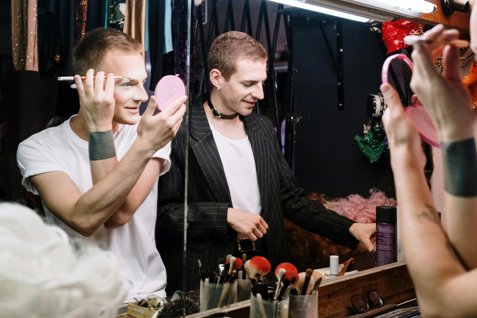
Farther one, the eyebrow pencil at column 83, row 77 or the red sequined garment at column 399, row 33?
the red sequined garment

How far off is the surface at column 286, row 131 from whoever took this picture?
171 centimeters

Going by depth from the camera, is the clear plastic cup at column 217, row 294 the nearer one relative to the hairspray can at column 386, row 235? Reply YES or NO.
YES

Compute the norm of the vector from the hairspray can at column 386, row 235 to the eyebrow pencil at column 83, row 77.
105 centimeters

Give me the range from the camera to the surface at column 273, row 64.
164 centimeters

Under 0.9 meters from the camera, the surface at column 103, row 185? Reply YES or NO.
NO

